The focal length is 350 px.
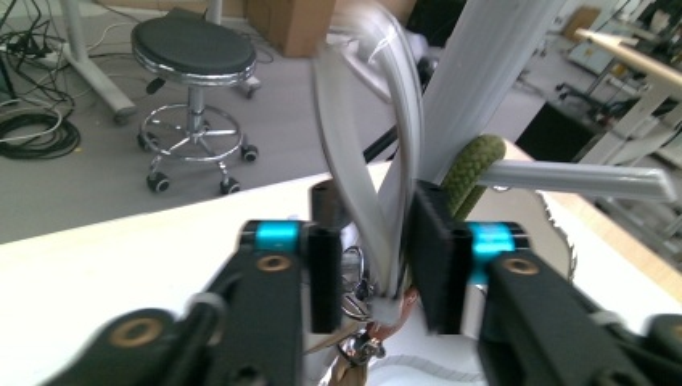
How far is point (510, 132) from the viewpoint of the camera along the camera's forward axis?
228.3 centimetres

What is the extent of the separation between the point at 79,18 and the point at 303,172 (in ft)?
3.321

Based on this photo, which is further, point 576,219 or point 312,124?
point 312,124

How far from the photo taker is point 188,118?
112.2cm

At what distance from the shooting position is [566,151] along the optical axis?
71.36 inches

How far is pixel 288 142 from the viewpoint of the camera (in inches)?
58.84

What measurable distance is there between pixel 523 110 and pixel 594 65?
76.29 inches

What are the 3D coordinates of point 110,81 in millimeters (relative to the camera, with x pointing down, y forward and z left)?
(-430, 1333, 889)

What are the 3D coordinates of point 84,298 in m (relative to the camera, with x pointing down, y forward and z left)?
(0.070, 0.230, 0.170)

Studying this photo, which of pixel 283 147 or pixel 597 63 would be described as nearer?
pixel 283 147

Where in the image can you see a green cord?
(470, 164)

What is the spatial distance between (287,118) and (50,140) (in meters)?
0.867

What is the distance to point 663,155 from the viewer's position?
2.537m

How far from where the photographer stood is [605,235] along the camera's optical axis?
1.617 ft

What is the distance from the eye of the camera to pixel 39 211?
0.957 meters

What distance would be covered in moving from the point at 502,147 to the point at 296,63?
83.63 inches

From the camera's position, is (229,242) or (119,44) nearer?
(229,242)

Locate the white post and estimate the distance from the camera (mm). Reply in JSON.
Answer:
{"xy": [491, 79], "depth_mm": 88}

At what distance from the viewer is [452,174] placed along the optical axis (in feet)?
0.295
